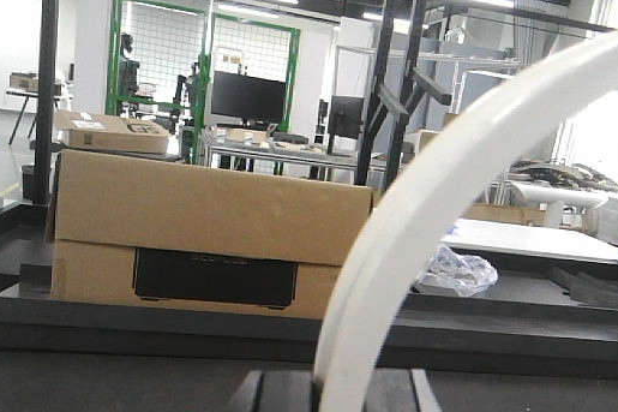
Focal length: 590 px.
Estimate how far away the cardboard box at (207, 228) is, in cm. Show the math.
Physical size ≈ 20.8 cm
Endpoints: (198, 309), (215, 169)
Apparent size = √((215 - 198)² + (309 - 169)²) = 141 px
Distance from the camera = focal length · physical size / apparent size = 590 · 20.8 / 141 = 87.0 cm
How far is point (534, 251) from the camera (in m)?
2.215
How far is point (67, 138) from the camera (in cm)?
276.3
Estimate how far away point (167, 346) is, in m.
0.872
